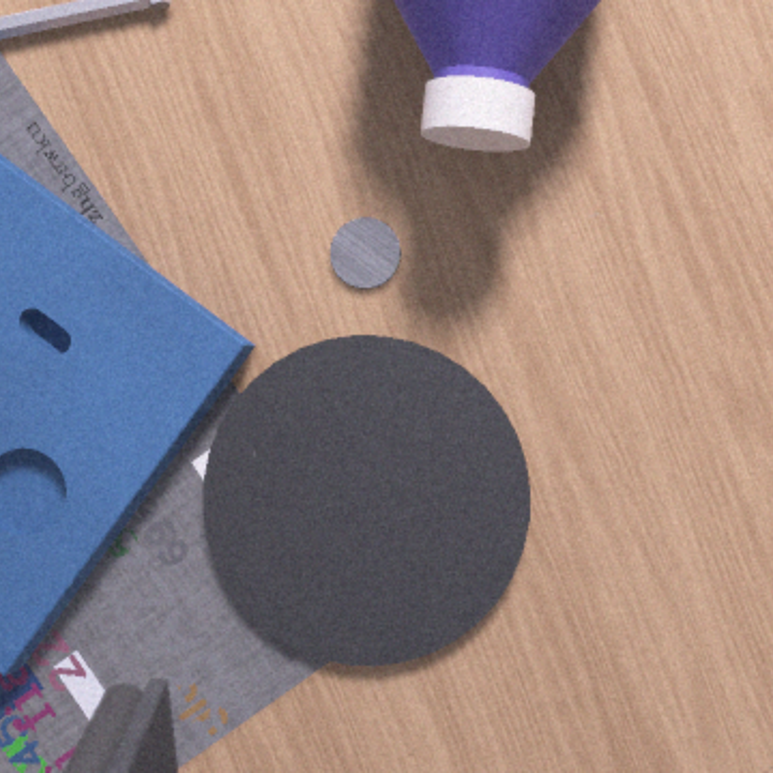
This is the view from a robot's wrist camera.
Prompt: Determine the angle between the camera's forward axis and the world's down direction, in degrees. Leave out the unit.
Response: 8

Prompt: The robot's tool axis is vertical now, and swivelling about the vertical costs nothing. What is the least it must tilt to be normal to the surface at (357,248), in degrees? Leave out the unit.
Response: 0

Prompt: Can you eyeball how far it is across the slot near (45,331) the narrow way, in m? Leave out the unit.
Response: 0.008

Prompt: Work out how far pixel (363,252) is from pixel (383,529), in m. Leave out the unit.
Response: 0.084

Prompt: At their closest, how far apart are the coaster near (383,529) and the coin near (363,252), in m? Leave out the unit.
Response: 0.014

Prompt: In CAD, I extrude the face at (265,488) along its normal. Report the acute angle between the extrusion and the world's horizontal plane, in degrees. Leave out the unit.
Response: 90

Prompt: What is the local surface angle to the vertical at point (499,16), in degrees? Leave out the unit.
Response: 54

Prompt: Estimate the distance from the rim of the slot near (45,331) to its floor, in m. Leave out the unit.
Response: 0.008

